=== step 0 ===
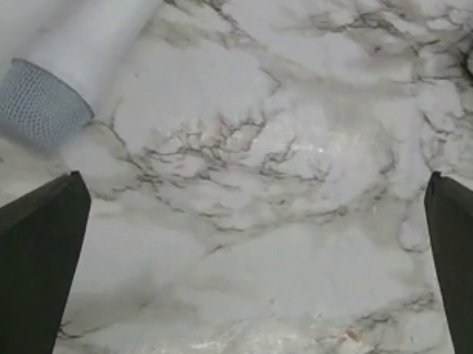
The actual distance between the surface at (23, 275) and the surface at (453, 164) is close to 0.380 metres.
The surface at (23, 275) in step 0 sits 0.120 metres from the camera.
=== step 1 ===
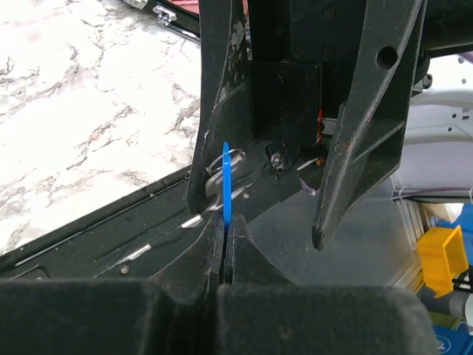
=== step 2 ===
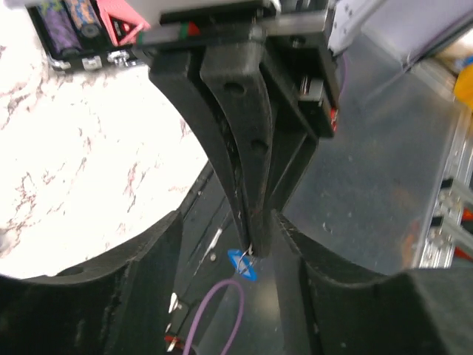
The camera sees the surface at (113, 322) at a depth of 0.066 metres.
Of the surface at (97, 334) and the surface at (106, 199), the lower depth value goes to the surface at (97, 334).
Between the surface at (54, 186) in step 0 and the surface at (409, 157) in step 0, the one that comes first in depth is the surface at (54, 186) in step 0.
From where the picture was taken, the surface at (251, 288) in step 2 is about 0.517 metres away.
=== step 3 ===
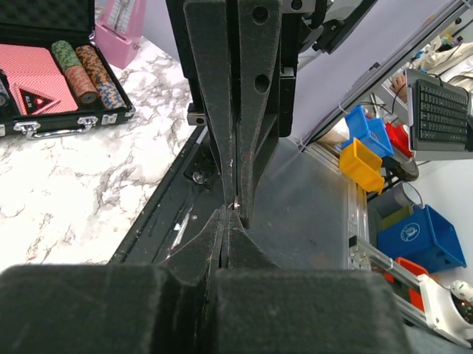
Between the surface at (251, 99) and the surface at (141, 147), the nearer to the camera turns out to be the surface at (251, 99).
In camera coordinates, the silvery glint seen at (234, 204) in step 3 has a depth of 0.163 metres.
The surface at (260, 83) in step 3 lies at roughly 0.158 metres from the camera.
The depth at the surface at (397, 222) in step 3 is 2.459 metres.
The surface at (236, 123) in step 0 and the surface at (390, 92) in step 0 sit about 0.122 metres from each other.
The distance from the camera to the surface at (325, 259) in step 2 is 0.086 metres.
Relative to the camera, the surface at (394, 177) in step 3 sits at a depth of 1.972 metres.
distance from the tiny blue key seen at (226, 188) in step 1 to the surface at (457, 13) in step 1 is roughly 0.165 metres
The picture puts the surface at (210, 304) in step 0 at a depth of 0.367 metres.
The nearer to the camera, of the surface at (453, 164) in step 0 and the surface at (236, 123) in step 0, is the surface at (236, 123) in step 0.
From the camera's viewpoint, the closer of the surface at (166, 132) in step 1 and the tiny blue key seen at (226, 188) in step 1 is the tiny blue key seen at (226, 188) in step 1.
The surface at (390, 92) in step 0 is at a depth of 0.420 metres.
